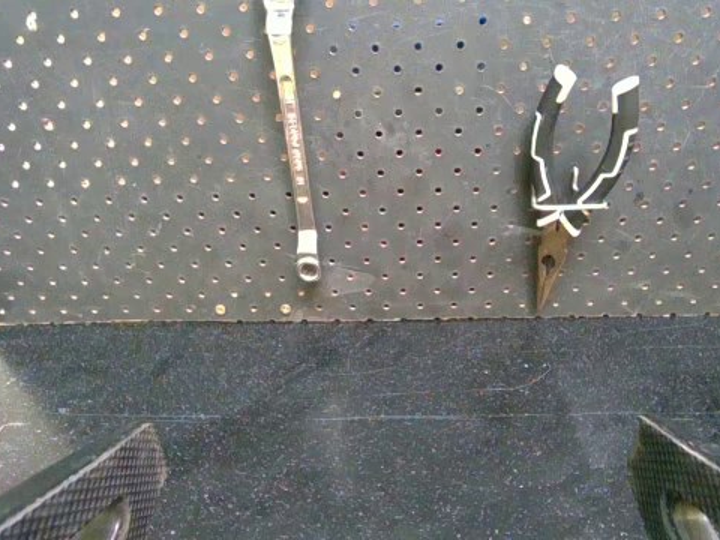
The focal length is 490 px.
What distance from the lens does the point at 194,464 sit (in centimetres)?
27.7

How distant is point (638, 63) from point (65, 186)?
0.388m

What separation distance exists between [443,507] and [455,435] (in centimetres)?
4.7

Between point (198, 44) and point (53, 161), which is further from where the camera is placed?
point (53, 161)

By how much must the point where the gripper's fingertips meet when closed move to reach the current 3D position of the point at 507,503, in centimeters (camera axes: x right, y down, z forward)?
(7.0, 8.2, 14.5)

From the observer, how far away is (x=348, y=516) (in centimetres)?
24.3

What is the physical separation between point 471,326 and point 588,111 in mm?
169

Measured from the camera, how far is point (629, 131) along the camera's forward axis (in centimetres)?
25.9

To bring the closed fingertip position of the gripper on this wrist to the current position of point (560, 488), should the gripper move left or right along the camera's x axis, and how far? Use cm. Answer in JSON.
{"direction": "right", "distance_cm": 9.9}

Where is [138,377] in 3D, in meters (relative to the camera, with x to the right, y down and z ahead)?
(-0.153, 0.075, 0.344)

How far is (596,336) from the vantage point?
345 millimetres

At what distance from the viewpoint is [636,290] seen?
1.153ft

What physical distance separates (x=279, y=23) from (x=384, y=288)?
19.0cm

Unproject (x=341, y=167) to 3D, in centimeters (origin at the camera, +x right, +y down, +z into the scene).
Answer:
(-1.2, -6.9, 32.8)

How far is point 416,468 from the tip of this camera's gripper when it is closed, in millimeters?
184

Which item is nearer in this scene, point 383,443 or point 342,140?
point 383,443

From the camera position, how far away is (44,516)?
72mm

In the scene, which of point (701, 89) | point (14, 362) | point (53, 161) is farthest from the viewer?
point (14, 362)

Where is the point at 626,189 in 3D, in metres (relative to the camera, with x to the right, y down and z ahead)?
(0.181, -0.055, 0.320)

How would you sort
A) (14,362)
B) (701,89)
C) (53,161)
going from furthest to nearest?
(14,362), (53,161), (701,89)

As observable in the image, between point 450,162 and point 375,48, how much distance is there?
8.5 cm

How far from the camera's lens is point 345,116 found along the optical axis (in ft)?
1.027

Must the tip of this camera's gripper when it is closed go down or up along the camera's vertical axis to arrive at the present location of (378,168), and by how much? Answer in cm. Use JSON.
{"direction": "up", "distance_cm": 10.4}

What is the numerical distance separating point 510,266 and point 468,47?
0.499 ft

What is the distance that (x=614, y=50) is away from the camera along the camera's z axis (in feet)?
0.930

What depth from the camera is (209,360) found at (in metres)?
0.355

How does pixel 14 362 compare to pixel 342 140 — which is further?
pixel 14 362
